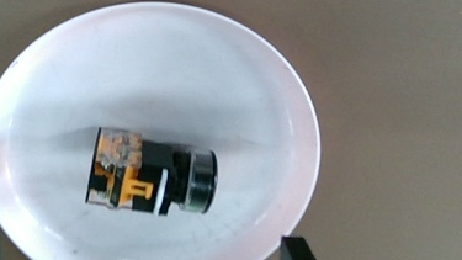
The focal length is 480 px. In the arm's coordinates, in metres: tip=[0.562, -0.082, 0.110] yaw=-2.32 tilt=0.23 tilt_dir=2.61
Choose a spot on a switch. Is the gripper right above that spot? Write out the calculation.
Switch: at (148, 174)
Going straight down, the gripper lands at: (143, 114)
Error right in the image ≈ 0.002 m
Error up in the image ≈ -0.018 m
Image right, in the arm's axes = (cos(yaw), sin(yaw)) = (cos(-2.32), sin(-2.32)) = (-0.681, -0.732)
Image up, in the arm's axes = (-sin(yaw), cos(yaw)) = (0.732, -0.681)
Move = error right × image right + error up × image up = 0.002 × (-0.681, -0.732) + (-0.018) × (0.732, -0.681) = (-0.015, 0.011) m
Goal = tip + move = (0.562, -0.082) + (-0.015, 0.011) = (0.547, -0.071) m
Distance to move = √((-0.015)² + 0.011²) = 0.019 m
Lined up (within 0.02 m)? 0.019 < 0.02, so yes
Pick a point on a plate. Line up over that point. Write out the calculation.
Plate: at (148, 53)
Going straight down, the gripper lands at: (143, 114)
Error right in the image ≈ 0.004 m
Error up in the image ≈ 0.037 m
Image right, in the arm's axes = (cos(yaw), sin(yaw)) = (cos(-2.32), sin(-2.32)) = (-0.681, -0.732)
Image up, in the arm's axes = (-sin(yaw), cos(yaw)) = (0.732, -0.681)
Move = error right × image right + error up × image up = 0.004 × (-0.681, -0.732) + 0.037 × (0.732, -0.681) = (0.024, -0.028) m
Goal = tip + move = (0.562, -0.082) + (0.024, -0.028) = (0.586, -0.110) m
Distance to move = √(0.024² + (-0.028)²) = 0.037 m
Lined up to begin with (within 0.02 m)? 0.037 ≥ 0.02, so no
